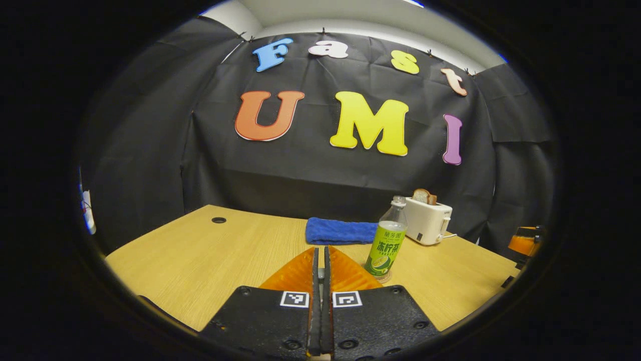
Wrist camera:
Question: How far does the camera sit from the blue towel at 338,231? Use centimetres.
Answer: 47.6 centimetres

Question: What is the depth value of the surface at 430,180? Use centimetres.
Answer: 61.3 centimetres

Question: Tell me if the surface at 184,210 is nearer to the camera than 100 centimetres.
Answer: yes

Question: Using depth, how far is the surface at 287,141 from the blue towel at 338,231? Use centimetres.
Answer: 42.9 centimetres

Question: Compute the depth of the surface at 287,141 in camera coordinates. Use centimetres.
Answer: 61.4 centimetres

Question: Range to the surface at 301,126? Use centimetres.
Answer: 61.8 centimetres

